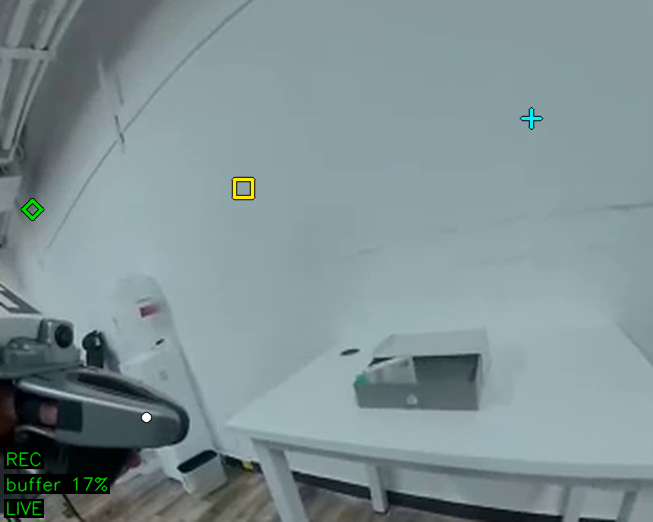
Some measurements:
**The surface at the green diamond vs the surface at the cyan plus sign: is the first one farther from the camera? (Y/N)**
Y

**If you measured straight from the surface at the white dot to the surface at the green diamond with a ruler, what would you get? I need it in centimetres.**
The distance is about 403 centimeters.

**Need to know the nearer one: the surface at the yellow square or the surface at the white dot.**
The surface at the white dot is closer to the camera.

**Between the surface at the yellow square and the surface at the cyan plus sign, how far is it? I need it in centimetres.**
Just about 96 centimeters.

